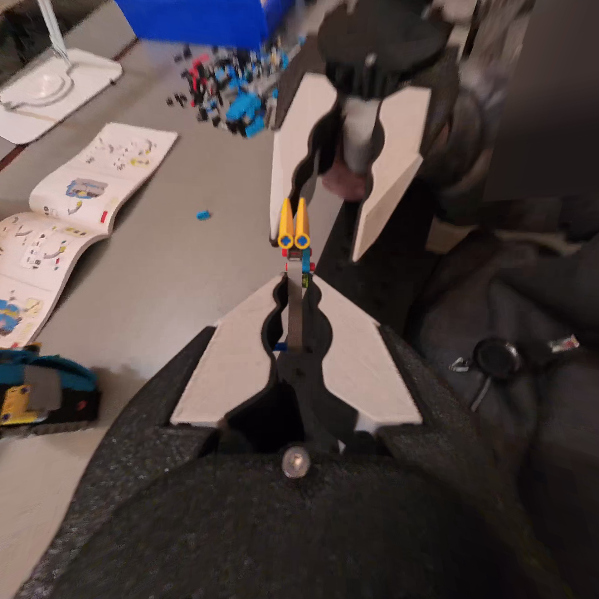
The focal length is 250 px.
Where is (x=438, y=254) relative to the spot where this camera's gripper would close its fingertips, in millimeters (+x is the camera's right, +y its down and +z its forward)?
(180, -44, 174)

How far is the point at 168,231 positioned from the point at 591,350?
414mm

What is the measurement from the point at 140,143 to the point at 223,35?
0.26 metres

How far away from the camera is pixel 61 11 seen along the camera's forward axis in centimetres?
207.1

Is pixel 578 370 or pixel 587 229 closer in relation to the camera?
pixel 578 370

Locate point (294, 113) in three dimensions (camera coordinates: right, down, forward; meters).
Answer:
(-0.003, -0.105, 0.142)

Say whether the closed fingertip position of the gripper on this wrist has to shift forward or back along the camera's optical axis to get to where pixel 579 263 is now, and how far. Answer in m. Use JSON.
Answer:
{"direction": "forward", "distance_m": 0.029}

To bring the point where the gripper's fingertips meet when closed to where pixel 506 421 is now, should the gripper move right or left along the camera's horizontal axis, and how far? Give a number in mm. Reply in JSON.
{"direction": "right", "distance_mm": 166}

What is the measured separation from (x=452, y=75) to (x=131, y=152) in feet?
1.35

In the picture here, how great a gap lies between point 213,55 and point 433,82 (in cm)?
50.3

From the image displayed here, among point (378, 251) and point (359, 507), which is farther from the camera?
point (378, 251)

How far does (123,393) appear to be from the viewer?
24.1cm

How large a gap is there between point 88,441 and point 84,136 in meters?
0.44

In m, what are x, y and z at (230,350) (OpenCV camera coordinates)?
(-0.023, 0.017, 0.083)

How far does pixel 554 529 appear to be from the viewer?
0.15 metres

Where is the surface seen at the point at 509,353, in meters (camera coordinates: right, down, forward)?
(0.163, 0.042, 0.194)

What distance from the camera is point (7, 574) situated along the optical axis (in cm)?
19.3

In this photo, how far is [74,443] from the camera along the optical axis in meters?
0.23

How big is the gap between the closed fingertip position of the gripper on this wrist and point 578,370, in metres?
0.21

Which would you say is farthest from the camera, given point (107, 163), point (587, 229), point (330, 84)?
point (107, 163)

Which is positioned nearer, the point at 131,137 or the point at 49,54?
the point at 131,137

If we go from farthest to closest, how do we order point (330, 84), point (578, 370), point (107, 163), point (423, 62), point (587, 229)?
point (107, 163) → point (587, 229) → point (578, 370) → point (330, 84) → point (423, 62)

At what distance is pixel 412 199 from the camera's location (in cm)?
28.5

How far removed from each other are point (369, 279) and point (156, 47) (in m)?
0.61

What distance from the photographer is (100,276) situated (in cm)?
29.3

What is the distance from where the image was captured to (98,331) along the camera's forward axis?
0.27m

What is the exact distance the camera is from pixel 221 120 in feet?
1.25
